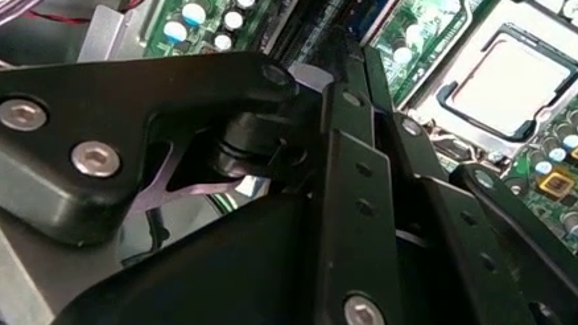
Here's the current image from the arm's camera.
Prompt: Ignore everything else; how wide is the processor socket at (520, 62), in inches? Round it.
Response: About 2 in.

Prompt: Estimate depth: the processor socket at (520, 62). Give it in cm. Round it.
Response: The processor socket at (520, 62) sits about 18 cm away.

